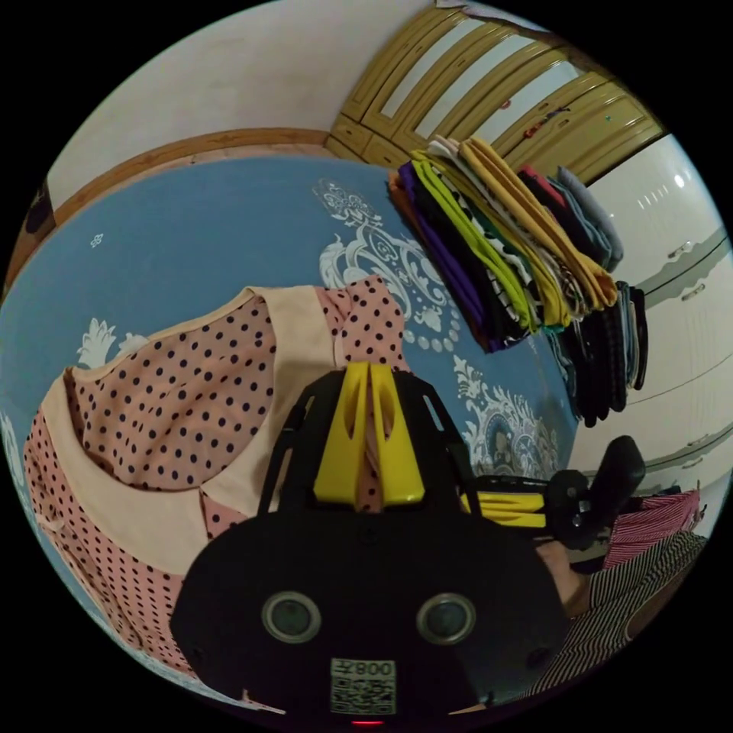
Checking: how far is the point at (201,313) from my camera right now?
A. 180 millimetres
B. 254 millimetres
A
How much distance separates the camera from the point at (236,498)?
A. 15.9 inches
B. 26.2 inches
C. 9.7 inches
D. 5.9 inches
D
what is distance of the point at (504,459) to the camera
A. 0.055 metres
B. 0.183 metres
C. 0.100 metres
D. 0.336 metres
D
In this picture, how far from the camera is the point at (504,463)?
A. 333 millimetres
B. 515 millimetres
A
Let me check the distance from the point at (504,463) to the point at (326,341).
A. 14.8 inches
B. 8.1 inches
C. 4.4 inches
A
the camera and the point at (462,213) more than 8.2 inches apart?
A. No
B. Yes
B
